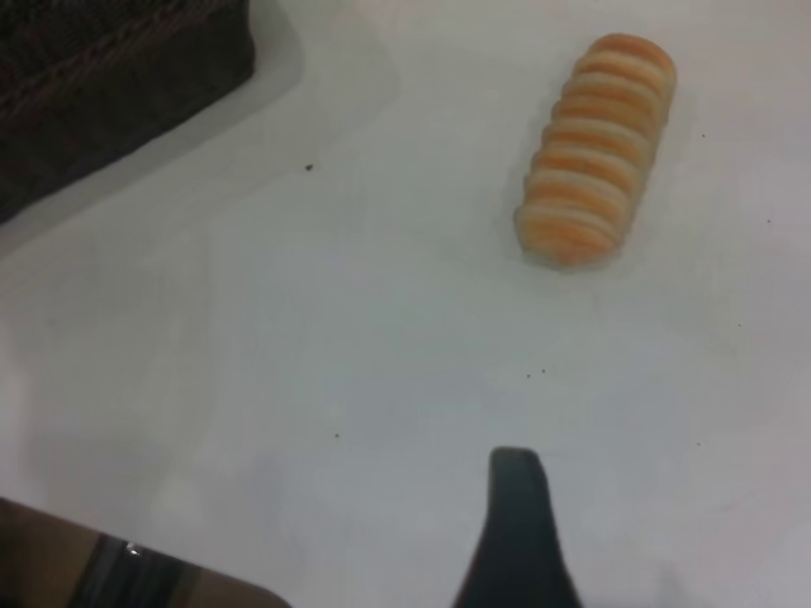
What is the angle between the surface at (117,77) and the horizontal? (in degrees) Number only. 87
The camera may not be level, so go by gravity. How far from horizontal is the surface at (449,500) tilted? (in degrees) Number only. 0
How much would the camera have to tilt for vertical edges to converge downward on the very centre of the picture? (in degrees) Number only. 21
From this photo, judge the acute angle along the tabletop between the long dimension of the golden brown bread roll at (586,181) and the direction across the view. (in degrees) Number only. 67
